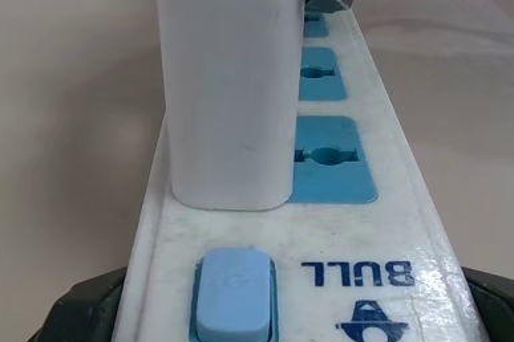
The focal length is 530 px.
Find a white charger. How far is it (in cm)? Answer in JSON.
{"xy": [225, 66], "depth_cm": 8.4}
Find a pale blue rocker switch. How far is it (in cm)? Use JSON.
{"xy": [233, 301], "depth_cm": 7.9}
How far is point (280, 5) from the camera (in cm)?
7.8
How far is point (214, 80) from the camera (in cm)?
8.5
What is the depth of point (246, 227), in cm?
9.7
